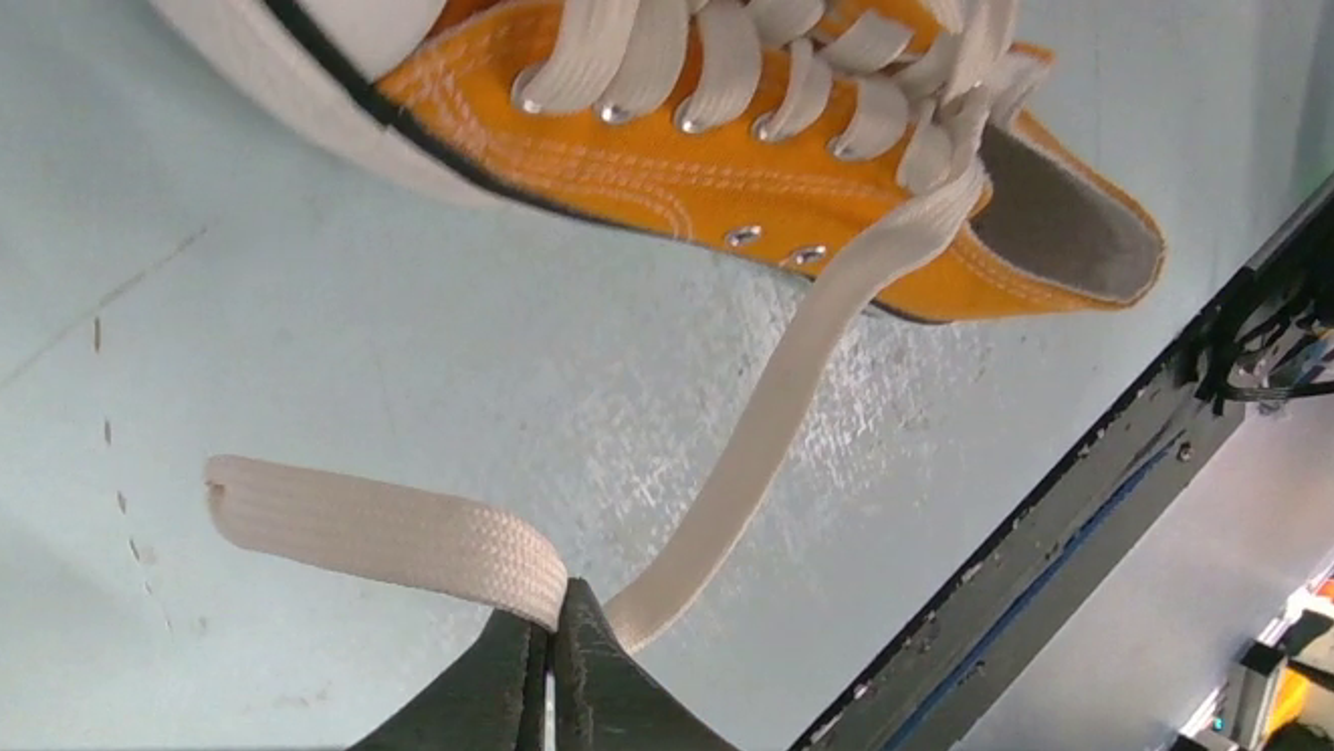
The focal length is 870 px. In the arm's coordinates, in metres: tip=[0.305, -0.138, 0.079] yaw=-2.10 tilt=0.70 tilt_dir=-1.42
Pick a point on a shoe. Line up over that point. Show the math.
Shoe: pixel (650, 116)
Where the gripper would land: (383, 444)
Offset right in the picture ~ 0.036 m
Offset up in the picture ~ 0.072 m
Picture right, in the arm's axes = (cos(yaw), sin(yaw)) = (cos(-2.10), sin(-2.10)) = (-0.505, -0.863)
Picture up, in the arm's axes = (-sin(yaw), cos(yaw)) = (0.863, -0.505)
Move = offset right * picture right + offset up * picture up = 0.036 * (-0.505, -0.863) + 0.072 * (0.863, -0.505) = (0.044, -0.067) m
New position = tip + move = (0.305, -0.138) + (0.044, -0.067) = (0.349, -0.205) m
Length of the move = sqrt(0.044**2 + (-0.067)**2) = 0.080 m
Lined up to begin with (within 0.02 m)? 0.080 >= 0.02, so no
